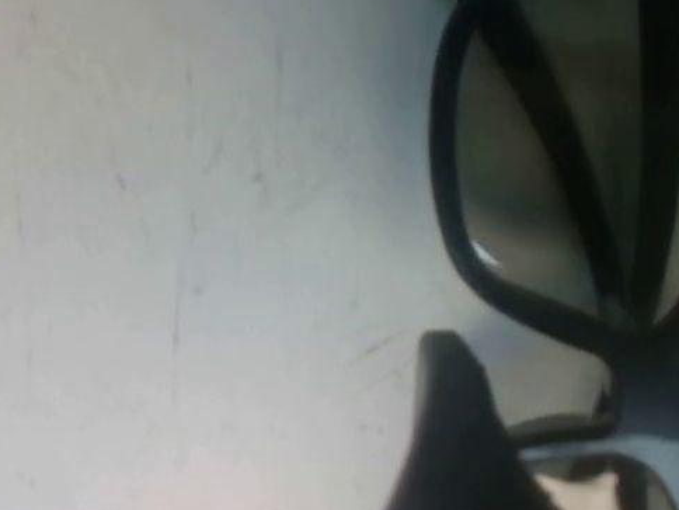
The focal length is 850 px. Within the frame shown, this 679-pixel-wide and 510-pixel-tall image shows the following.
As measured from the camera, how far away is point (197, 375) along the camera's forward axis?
0.522 ft

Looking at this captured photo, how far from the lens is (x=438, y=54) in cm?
14.7

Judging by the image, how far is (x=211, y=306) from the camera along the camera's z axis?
15.6 centimetres

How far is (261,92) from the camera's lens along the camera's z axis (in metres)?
0.146

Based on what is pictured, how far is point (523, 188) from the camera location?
0.154m

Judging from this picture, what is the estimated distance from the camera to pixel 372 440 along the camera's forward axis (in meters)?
0.165

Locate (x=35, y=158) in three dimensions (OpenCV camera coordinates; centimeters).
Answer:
(-5.3, -1.7, 14.5)

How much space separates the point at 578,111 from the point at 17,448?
0.119 m

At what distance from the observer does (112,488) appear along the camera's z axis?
0.163m

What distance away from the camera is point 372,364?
0.162 metres

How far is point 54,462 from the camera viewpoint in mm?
160

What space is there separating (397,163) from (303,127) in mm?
18

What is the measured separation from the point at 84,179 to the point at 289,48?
0.139 ft

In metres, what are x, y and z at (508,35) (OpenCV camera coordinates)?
(0.028, -0.037, 0.145)

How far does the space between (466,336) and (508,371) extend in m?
0.011

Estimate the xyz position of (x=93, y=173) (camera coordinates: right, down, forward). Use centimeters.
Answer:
(-4.3, -1.4, 14.7)

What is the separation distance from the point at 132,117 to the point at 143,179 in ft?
0.036

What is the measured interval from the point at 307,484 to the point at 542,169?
74 millimetres
